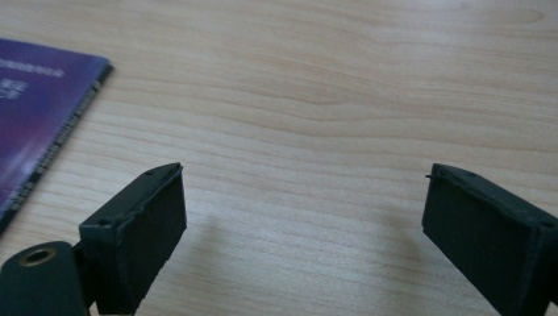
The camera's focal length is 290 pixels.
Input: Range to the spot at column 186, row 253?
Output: Roughly 10.8 cm.
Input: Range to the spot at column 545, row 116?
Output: Roughly 14.1 cm.
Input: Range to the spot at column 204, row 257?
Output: Roughly 10.8 cm.
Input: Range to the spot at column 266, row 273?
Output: Roughly 10.5 cm.
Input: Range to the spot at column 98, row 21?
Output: Roughly 17.4 cm.
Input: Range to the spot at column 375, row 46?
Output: Roughly 16.2 cm.
